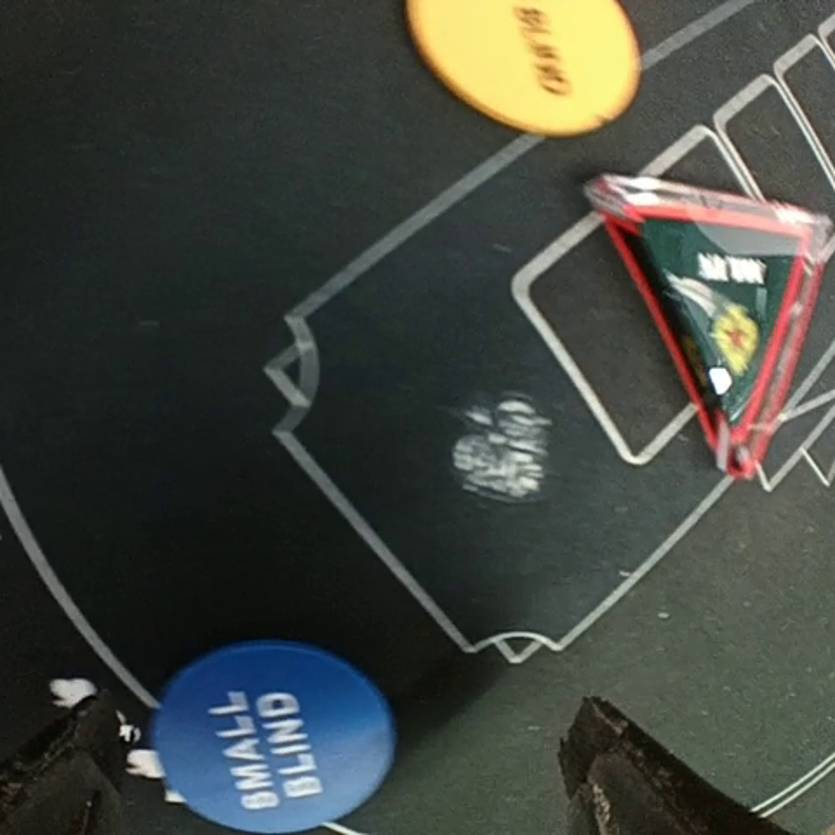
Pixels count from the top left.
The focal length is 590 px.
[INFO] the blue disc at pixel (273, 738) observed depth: 0.105 m
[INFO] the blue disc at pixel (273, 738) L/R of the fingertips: left
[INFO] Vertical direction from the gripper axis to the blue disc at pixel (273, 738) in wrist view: down
